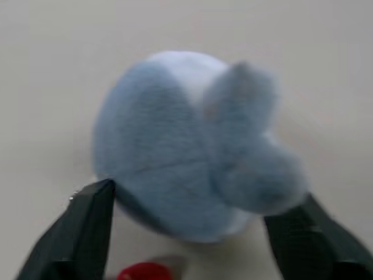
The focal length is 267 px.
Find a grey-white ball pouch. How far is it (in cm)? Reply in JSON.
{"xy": [189, 146], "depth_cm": 8.0}
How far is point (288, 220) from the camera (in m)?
0.077
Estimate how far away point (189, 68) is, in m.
0.089
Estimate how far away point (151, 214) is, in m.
0.093
